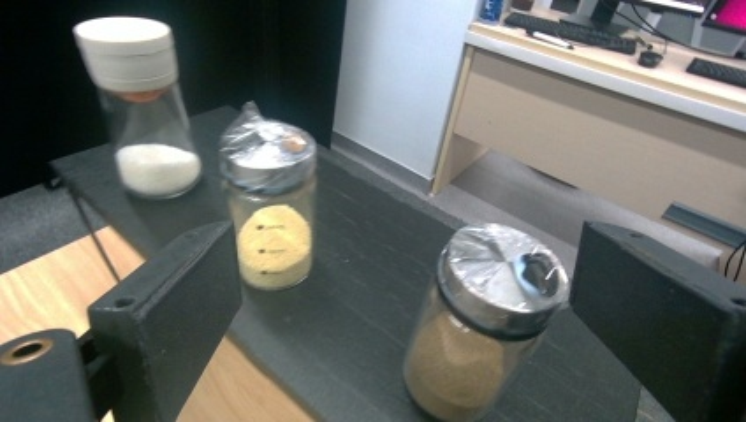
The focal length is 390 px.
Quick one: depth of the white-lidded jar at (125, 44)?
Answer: 0.262m
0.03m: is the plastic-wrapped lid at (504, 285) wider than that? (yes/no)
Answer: Yes
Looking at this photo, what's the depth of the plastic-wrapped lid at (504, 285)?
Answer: 0.171m
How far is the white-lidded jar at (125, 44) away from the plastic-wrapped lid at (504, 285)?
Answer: 0.287m
